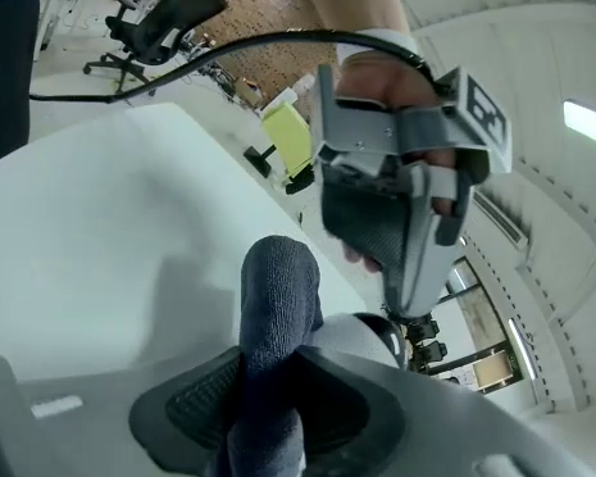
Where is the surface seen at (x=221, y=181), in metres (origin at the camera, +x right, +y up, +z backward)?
(-0.098, 0.076, -0.236)

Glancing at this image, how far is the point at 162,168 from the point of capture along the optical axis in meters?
0.162

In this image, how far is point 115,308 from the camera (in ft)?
0.268

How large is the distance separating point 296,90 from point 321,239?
297.9 centimetres

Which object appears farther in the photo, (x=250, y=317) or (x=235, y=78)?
(x=235, y=78)

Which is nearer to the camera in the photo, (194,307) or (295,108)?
(194,307)

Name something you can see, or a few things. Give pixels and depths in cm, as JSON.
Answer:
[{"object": "cloth", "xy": [274, 316], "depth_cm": 9.2}]

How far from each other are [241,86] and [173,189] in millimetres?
4092

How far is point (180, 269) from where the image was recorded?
134mm

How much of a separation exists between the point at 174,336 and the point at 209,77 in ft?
12.682

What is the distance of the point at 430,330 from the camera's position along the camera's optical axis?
12.594 ft

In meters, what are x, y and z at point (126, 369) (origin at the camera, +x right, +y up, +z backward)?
(-0.095, -0.074, -0.070)

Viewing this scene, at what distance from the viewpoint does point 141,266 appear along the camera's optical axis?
10.9 centimetres

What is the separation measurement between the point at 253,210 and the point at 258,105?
4146mm

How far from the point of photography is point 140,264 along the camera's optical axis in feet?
0.355

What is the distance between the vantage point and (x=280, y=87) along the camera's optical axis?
3.440m

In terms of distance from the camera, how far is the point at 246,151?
7.001 ft
